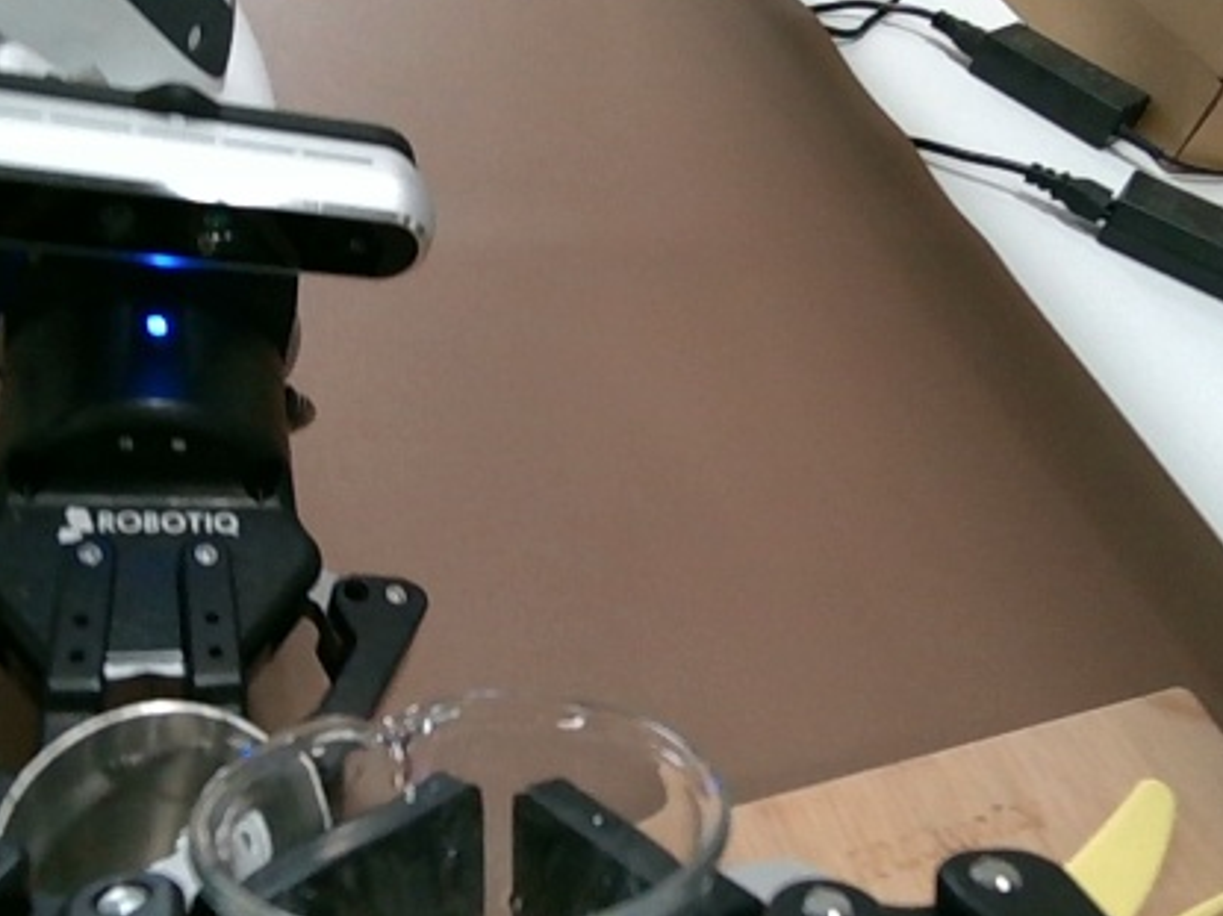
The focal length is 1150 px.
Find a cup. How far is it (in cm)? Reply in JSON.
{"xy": [458, 888], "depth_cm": 13.4}
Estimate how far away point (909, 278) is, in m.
0.573
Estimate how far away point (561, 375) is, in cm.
47.3
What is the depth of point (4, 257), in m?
0.239
